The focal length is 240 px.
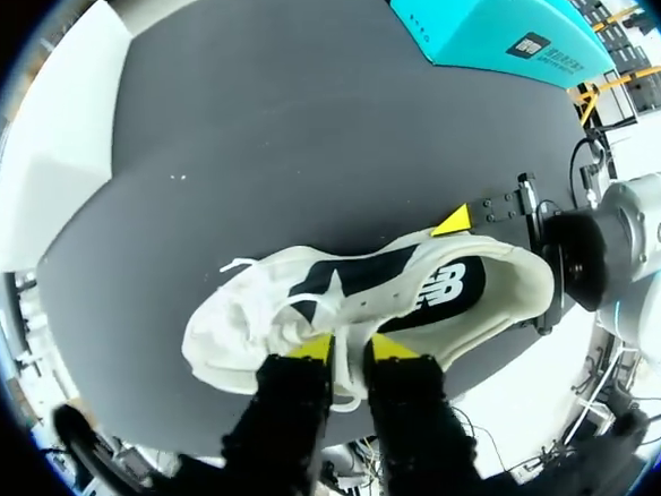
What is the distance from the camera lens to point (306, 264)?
0.187m

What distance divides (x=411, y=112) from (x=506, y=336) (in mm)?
294

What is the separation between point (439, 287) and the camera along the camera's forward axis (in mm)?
174

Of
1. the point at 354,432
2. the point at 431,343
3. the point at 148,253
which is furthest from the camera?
the point at 354,432

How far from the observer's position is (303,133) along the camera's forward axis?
0.663 ft

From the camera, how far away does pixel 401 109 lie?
0.205 metres

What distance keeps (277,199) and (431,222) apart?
144mm

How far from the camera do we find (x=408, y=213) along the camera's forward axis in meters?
0.211

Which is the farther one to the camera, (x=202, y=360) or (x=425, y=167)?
(x=425, y=167)

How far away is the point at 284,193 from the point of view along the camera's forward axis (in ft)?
0.670

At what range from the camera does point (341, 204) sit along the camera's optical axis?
0.208 metres

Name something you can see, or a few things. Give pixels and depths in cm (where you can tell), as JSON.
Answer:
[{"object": "dark insole", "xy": [434, 294], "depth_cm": 17.4}, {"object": "white tongue", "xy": [345, 324]}]

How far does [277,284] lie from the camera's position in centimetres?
17.8

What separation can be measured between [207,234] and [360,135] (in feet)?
0.557

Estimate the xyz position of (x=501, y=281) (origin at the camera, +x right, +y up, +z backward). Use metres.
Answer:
(0.132, -0.026, -0.149)

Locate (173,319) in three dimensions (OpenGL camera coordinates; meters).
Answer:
(-0.167, -0.074, -0.204)

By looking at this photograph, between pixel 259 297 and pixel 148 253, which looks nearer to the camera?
pixel 259 297

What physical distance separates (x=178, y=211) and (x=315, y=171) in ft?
0.460
